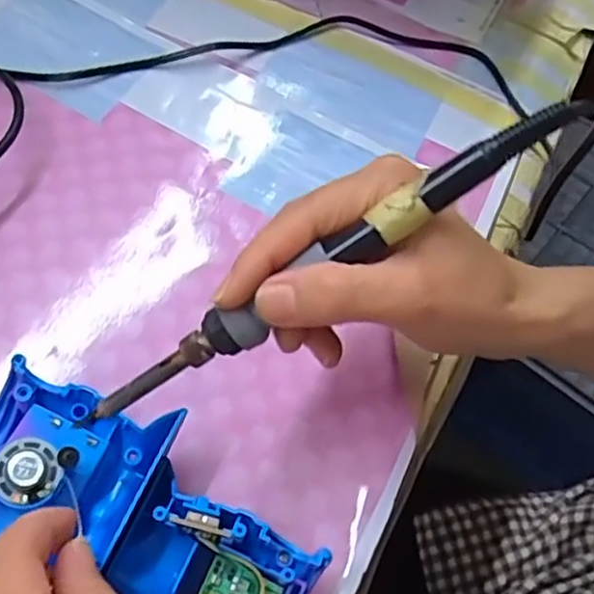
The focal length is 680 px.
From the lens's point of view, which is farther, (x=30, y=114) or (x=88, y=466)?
(x=30, y=114)

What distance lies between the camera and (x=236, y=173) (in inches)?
15.03

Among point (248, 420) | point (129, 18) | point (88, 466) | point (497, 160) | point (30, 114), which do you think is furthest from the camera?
point (129, 18)

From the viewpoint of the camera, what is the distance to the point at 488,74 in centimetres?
43.3

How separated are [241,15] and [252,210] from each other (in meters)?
0.151

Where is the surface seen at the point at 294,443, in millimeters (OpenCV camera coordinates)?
(-2, 67, 319)

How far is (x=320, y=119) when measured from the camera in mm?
405

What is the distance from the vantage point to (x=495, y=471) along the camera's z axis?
0.885 metres

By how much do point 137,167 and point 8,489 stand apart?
0.190 meters

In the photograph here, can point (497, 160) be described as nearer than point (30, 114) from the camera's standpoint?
Yes

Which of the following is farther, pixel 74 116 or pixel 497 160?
pixel 74 116

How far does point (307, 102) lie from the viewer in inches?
16.08

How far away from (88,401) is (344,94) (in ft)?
0.780

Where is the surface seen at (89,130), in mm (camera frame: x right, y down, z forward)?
(-122, -97, 387)

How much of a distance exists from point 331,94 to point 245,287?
0.214 metres

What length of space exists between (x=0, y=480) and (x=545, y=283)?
23.1 cm

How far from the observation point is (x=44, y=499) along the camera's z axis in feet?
0.873

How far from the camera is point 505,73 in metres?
0.444

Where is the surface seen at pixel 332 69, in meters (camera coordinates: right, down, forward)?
(0.020, -0.141, 0.421)

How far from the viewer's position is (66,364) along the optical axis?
32.6 cm

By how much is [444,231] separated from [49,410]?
0.612ft

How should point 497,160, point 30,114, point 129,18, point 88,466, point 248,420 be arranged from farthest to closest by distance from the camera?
1. point 129,18
2. point 30,114
3. point 248,420
4. point 88,466
5. point 497,160

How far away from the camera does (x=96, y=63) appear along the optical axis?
0.408m
